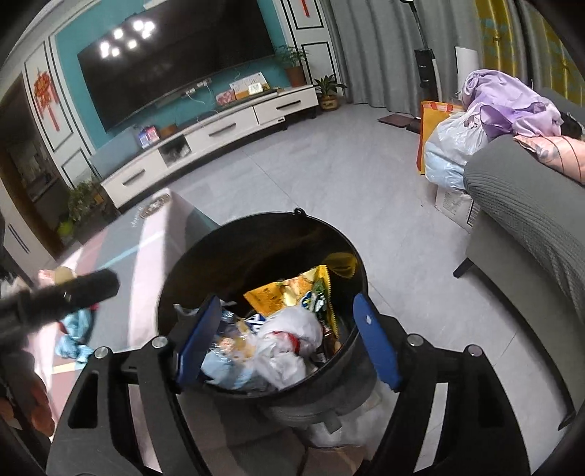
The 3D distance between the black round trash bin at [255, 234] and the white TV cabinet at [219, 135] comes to 167.3 cm.
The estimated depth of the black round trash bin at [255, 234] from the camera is 29.8 cm.
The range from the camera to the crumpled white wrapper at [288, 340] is 20.6 cm.
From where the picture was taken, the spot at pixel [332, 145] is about 140.5 cm away.
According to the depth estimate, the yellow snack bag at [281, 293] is 31.4 cm from the camera.
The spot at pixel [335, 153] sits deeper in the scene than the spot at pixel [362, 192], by 33.8 cm.
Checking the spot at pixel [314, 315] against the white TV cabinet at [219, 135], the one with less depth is the spot at pixel [314, 315].
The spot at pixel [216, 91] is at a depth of 164.0 cm.
